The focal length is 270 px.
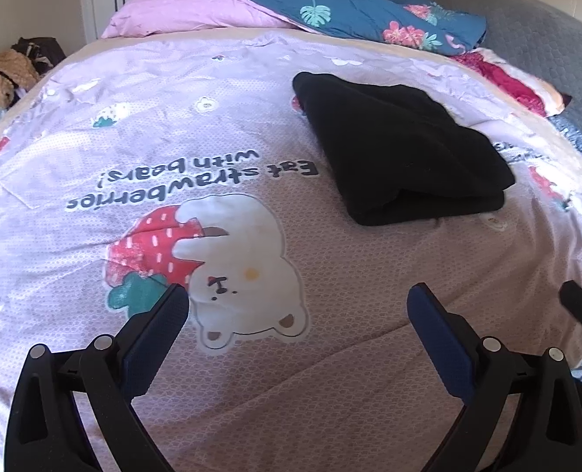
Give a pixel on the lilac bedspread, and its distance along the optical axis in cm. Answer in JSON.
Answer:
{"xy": [166, 123], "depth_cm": 31.0}

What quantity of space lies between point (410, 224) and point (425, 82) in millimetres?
477

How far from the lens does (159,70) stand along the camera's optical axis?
0.411 m

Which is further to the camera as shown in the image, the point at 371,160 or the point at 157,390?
the point at 371,160

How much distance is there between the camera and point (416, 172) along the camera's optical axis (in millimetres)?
209

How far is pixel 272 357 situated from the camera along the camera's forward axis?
15.1cm

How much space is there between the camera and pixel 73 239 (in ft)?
0.618

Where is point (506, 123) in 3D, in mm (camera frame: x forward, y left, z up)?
(413, -475, 235)

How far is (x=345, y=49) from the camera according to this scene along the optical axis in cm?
54.3

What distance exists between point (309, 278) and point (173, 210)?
0.135m

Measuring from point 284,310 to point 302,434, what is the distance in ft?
0.271

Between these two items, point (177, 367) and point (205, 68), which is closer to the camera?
point (177, 367)

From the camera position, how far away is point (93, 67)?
1.314 ft

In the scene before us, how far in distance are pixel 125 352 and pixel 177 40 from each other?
2.285ft

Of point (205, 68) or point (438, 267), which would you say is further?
point (205, 68)

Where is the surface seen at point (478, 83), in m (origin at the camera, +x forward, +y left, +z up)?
(0.540, -0.538, 0.424)

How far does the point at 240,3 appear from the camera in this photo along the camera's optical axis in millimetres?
753

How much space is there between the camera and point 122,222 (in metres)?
0.211

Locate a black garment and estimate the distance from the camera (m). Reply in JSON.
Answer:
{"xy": [402, 149], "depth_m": 0.216}
